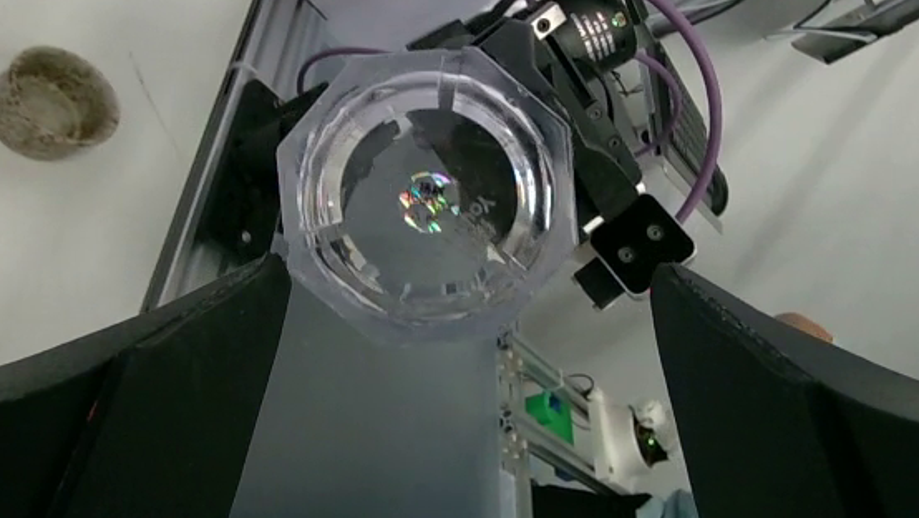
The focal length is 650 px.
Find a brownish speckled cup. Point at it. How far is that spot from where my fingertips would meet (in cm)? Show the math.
Where the fingertips would meet: pixel (466, 272), depth ≈ 14.9 cm
Brownish speckled cup: pixel (50, 107), depth ≈ 45.4 cm
Forward = object depth - fingertip depth = 45.4 - 14.9 = 30.5 cm
Right of the fingertips ≈ -30.6 cm
Down from the fingertips ≈ -8.0 cm
Total distance = √(forward² + right² + down²) = √(30.5² + (-30.6)² + (-8.0)²) = 43.9 cm
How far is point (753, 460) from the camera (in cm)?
9.1
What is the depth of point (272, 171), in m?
0.582
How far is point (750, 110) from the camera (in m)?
1.088
